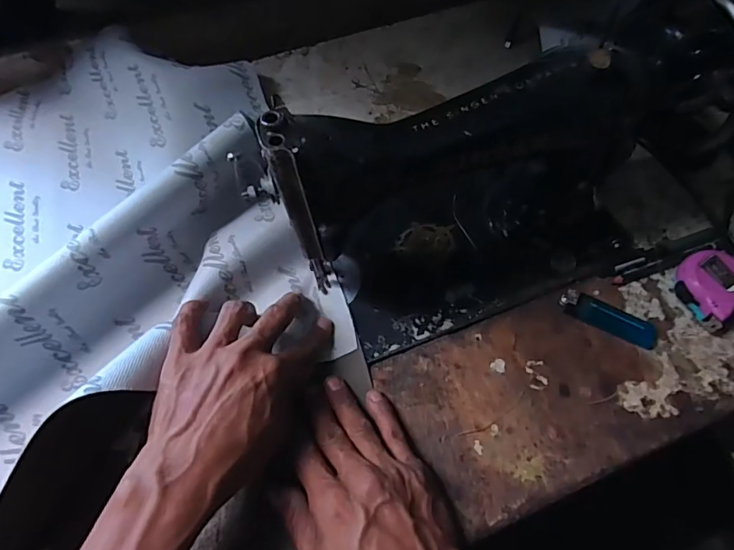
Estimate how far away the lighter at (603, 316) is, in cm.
42.2
